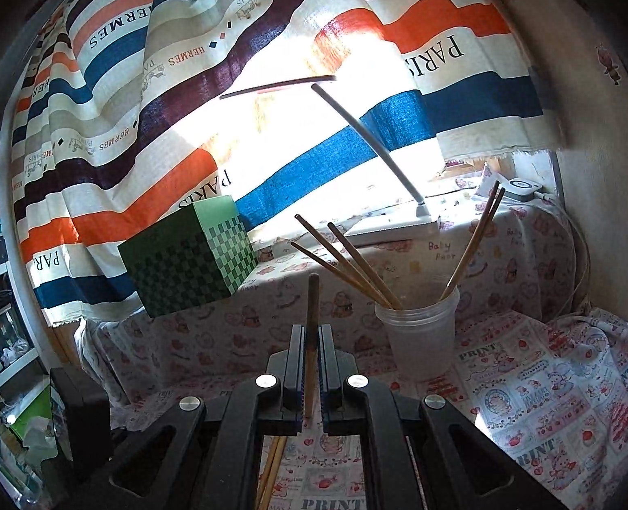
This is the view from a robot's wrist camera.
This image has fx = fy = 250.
What distance is the point at column 324, row 293 from the camera at in centimetres?
approximately 32.2 cm
What's the distance from my viewpoint to the point at column 340, row 456 in centimetres?
approximately 18.3 cm
Could you estimate how far the point at column 239, row 81 is from the camera in centimetres?
approximately 36.2 cm
Estimate the camera's range to the point at column 293, row 306. Use centimetres.
approximately 33.3 cm
